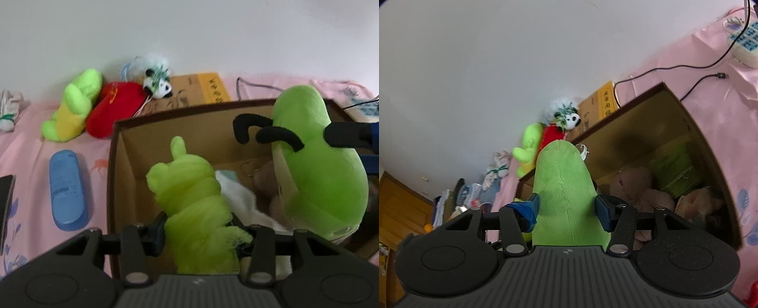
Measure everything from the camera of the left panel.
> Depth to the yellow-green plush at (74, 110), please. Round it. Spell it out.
thirty-five centimetres
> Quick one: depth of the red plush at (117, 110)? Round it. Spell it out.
thirty-seven centimetres
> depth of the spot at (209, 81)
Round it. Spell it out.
forty-nine centimetres
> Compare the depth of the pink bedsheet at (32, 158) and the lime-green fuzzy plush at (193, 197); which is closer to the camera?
the lime-green fuzzy plush
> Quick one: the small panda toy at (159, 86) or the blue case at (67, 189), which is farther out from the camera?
the small panda toy
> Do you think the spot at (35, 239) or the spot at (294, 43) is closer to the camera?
the spot at (35, 239)
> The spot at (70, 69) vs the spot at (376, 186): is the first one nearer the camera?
no
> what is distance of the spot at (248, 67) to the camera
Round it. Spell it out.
fifty-two centimetres
